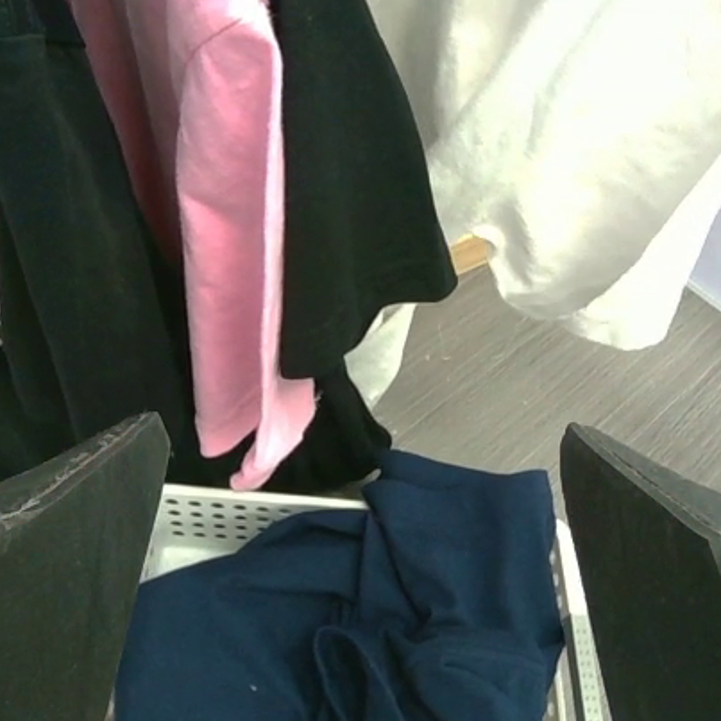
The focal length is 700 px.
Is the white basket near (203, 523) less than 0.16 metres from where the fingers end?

no

